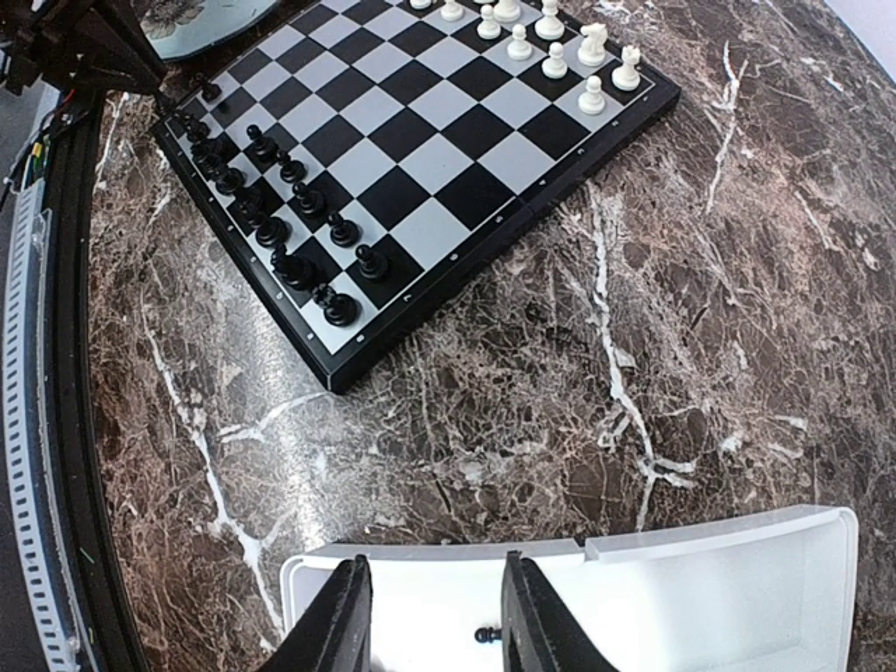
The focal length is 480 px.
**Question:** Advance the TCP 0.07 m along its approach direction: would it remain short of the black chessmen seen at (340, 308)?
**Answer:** yes

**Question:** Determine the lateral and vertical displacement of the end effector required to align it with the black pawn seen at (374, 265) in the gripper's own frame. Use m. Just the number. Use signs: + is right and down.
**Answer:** (-0.032, -0.016)

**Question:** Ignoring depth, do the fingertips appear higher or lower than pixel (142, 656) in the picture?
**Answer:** higher

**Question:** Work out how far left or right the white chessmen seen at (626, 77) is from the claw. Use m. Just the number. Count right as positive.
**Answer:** 0.116

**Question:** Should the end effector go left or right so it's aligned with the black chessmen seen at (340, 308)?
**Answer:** left

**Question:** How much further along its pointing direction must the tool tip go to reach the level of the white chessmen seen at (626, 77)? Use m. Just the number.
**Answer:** 0.233

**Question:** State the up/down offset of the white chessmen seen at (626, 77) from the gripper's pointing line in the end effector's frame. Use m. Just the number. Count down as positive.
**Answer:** -0.123

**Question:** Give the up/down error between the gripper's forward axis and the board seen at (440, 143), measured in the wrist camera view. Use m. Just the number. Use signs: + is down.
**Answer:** -0.075

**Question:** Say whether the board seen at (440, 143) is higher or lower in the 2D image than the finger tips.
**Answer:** higher

